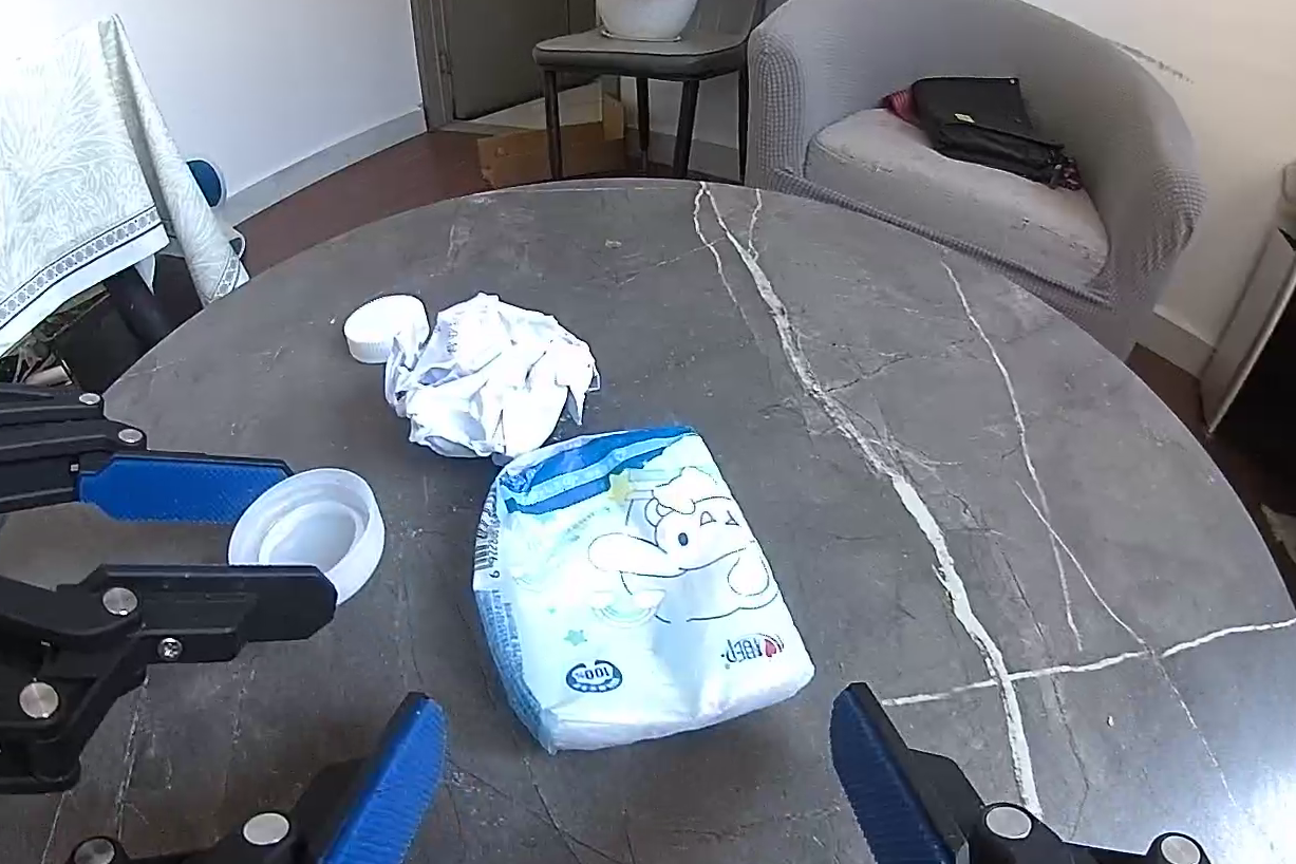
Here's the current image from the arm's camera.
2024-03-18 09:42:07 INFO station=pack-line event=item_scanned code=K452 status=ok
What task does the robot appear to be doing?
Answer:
It seems to be picking up or moving items on a table, with one gripper at a white cap.
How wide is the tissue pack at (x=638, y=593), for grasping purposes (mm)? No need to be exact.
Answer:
62 mm
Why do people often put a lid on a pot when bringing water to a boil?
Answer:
A lid traps heat and steam, so the water boils faster.
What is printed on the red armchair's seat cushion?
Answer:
The armchair is grey, not red, and its cushion looks plain.
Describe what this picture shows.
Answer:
Black and blue gripper jaws reach over a round, dark, marble-patterned table holding a plastic pack with a cartoon animal, a crumpled white item and two white caps, with an armchair and a chair behind.
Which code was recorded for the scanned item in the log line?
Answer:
The recorded code was K452.
